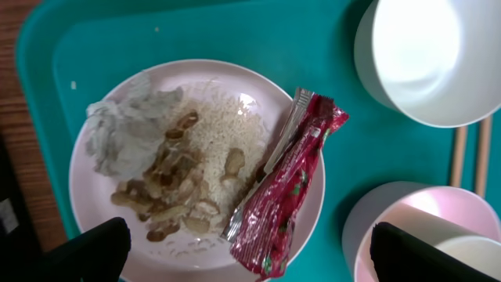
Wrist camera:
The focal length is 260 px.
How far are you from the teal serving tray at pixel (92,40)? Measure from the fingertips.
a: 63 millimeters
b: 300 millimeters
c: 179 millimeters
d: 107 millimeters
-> c
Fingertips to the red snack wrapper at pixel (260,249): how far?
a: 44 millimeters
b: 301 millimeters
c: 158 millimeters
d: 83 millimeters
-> d
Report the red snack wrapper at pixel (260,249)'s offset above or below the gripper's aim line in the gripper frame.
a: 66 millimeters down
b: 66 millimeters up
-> a
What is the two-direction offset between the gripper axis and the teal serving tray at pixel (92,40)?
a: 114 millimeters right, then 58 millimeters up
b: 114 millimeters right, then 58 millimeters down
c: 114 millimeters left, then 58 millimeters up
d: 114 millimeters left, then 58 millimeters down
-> c
